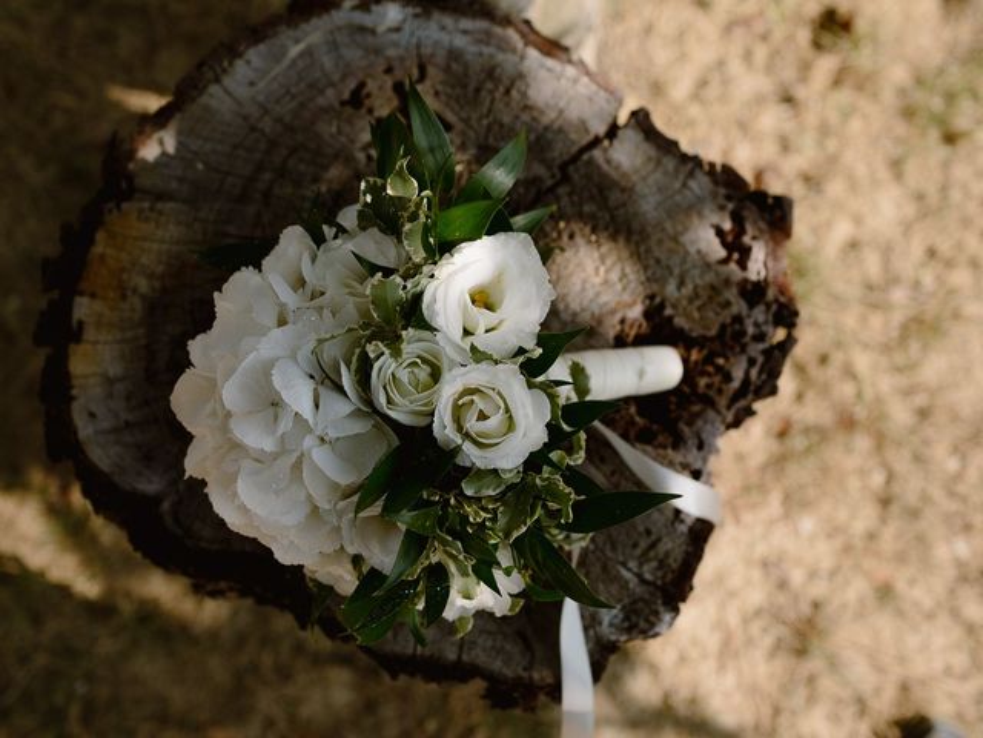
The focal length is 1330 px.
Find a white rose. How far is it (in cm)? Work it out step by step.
Position in the image: (489, 295)
Opposite edges: (438, 337), (538, 255)
Apparent span = sqrt((538 - 438)^2 + (337 - 255)^2) = 129 px
Real span ≈ 6.2 cm
Depth = focal length * real span / apparent span = 1330 * 6.2 / 129 = 63.9 cm
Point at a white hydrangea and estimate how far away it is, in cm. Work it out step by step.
Position in the image: (287, 405)
Opposite edges: (287, 229), (291, 561)
Apparent span = sqrt((291 - 287)^2 + (561 - 229)^2) = 332 px
Real span ≈ 16.4 cm
Depth = focal length * real span / apparent span = 1330 * 16.4 / 332 = 65.7 cm
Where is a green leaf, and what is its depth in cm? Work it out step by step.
Position in the image: (612, 509)
Opposite edges: (561, 526), (678, 495)
Apparent span = sqrt((678 - 561)^2 + (526 - 495)^2) = 121 px
Real span ≈ 6.2 cm
Depth = focal length * real span / apparent span = 1330 * 6.2 / 121 = 68.1 cm
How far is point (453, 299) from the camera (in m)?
0.63
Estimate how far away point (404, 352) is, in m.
0.63
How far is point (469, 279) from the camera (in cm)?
63.8
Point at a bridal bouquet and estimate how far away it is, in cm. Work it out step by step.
Position in the image: (407, 400)
Opposite edges: (375, 128), (463, 631)
Apparent span = sqrt((463 - 375)^2 + (631 - 128)^2) = 511 px
Real span ≈ 25.2 cm
Depth = focal length * real span / apparent span = 1330 * 25.2 / 511 = 65.6 cm
